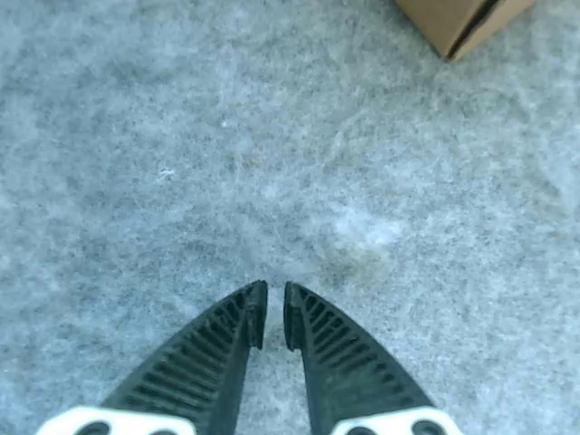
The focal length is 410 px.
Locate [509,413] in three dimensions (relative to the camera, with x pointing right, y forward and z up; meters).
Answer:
(0.065, 0.128, -0.061)

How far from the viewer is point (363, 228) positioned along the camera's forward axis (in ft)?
0.450

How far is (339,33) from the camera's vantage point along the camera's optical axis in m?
0.148

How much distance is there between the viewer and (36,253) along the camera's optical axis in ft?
0.452

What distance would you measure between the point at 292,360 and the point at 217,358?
4.2cm

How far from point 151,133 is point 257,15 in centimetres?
5.8

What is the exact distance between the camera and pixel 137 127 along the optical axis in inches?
5.67

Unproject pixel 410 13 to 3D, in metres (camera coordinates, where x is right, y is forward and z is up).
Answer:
(0.038, 0.143, 0.071)

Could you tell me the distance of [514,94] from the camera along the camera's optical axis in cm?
14.4

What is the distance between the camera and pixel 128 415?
0.244 ft

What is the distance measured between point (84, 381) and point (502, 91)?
171 millimetres

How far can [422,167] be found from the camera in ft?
0.460

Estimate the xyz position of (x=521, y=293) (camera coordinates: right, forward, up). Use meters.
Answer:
(0.072, 0.134, -0.024)

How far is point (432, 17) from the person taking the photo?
13.4 cm

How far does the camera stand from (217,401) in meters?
0.083

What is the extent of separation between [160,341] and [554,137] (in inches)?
5.88

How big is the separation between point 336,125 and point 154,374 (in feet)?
0.316
